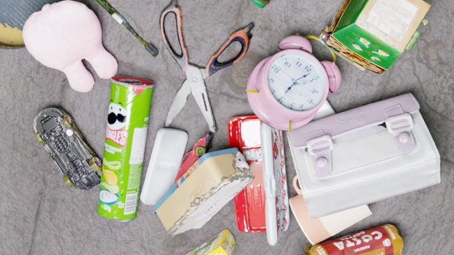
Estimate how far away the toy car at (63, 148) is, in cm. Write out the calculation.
Endpoints: (42, 109), (93, 186)
Actual size ≈ 15.9 cm
Size in the image = √((93 - 42)² + (186 - 109)²) = 92 px
Focal length ≈ 640 px
Depth = focal length · actual size / size in the image = 640 · 15.9 / 92 = 110.6 cm
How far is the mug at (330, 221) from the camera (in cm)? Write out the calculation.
Endpoints: (292, 181), (371, 213)
Actual size ≈ 13.7 cm
Size in the image = √((371 - 292)² + (213 - 181)²) = 85 px
Depth = focal length · actual size / size in the image = 640 · 13.7 / 85 = 103.2 cm
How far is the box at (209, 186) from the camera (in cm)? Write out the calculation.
Endpoints: (163, 226), (242, 154)
Actual size ≈ 17.0 cm
Size in the image = √((242 - 163)² + (226 - 154)²) = 107 px
Depth = focal length · actual size / size in the image = 640 · 17.0 / 107 = 101.7 cm
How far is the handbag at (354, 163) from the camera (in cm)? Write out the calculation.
Endpoints: (296, 177), (433, 138)
Actual size ≈ 21.1 cm
Size in the image = √((433 - 296)² + (177 - 138)²) = 142 px
Depth = focal length · actual size / size in the image = 640 · 21.1 / 142 = 95.1 cm
